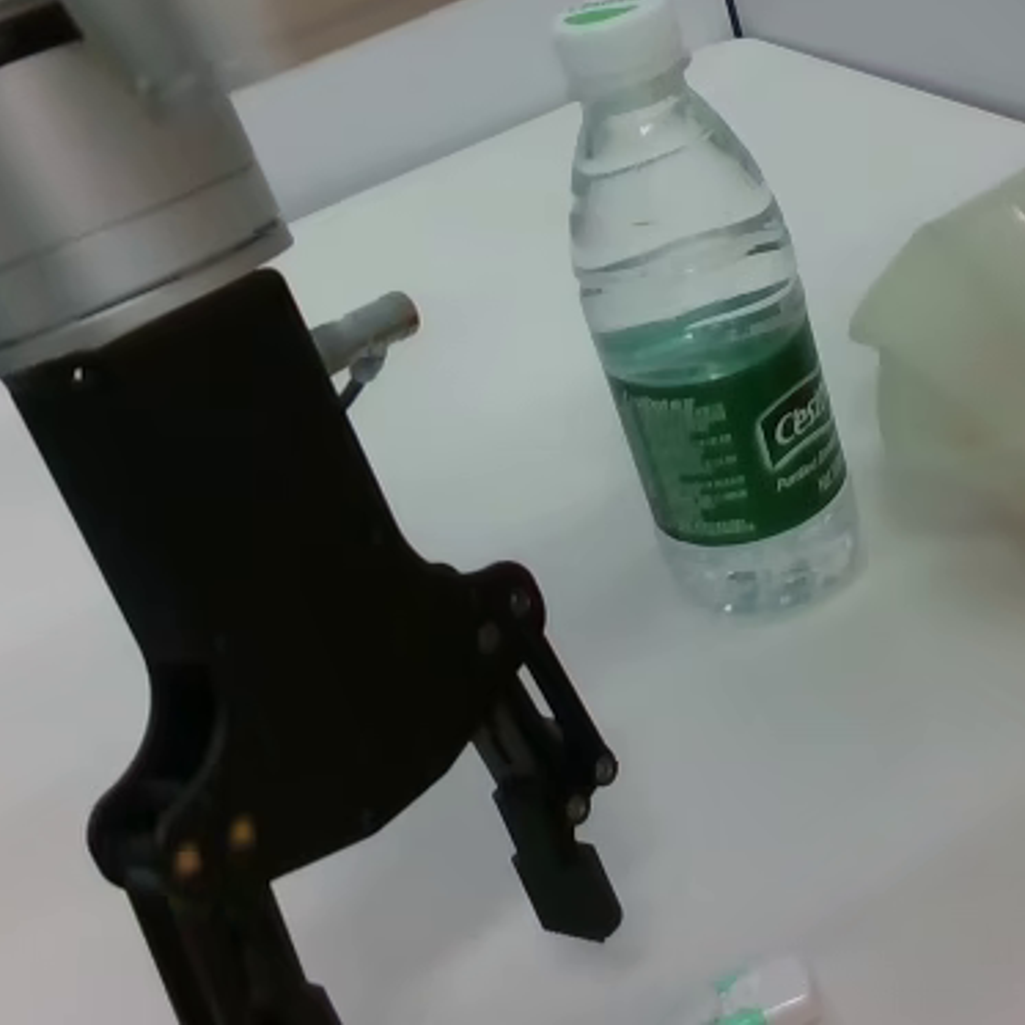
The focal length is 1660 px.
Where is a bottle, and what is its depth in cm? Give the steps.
Position in the image: (693, 298)
Opposite edges: (590, 326), (798, 276)
Apparent span = sqrt((798 - 590)^2 + (326 - 276)^2) = 214 px
Physical span: about 5.8 cm
Depth = focal length * physical span / apparent span = 1660 * 5.8 / 214 = 45.0 cm
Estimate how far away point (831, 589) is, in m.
0.478
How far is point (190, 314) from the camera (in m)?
0.261
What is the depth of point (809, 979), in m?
0.354
